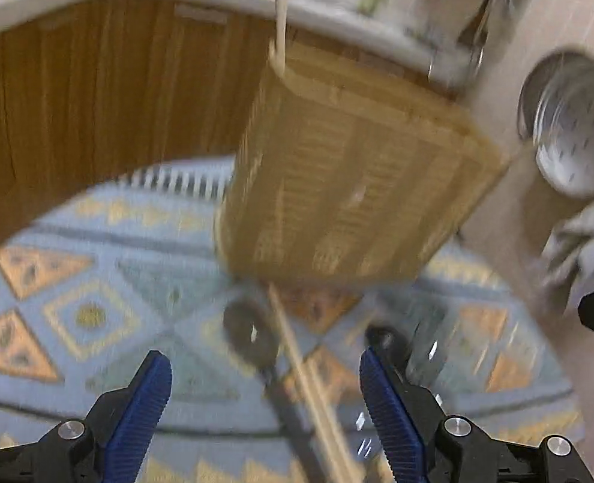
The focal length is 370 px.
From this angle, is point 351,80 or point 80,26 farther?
point 80,26

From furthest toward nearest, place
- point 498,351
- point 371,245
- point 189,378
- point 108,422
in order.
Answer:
point 498,351, point 371,245, point 189,378, point 108,422

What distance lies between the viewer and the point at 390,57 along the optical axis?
0.913m

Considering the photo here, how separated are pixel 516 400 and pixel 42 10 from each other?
0.914 meters

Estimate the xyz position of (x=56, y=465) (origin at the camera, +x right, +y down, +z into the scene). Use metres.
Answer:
(-0.049, 0.046, 0.054)

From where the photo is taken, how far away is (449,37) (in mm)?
898

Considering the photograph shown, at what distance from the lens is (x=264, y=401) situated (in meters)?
0.205

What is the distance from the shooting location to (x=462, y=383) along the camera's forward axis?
27.4 centimetres

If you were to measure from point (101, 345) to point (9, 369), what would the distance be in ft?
0.198

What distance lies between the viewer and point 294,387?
21.9cm

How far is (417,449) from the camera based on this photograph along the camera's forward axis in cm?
6.9

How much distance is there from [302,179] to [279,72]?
6.3cm

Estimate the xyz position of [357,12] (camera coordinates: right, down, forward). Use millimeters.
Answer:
(245, -878, 1207)

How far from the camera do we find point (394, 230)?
0.262 metres

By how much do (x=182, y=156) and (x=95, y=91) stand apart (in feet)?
1.156

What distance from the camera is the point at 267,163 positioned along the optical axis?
0.201 m

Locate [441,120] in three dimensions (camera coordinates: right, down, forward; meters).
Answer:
(0.116, -0.097, 0.268)

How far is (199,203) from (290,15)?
2.502 ft

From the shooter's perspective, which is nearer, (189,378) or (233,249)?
(189,378)

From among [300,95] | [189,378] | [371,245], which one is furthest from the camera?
[371,245]

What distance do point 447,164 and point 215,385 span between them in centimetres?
19.8

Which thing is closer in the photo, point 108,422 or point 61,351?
point 108,422

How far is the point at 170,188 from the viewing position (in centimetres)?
29.9
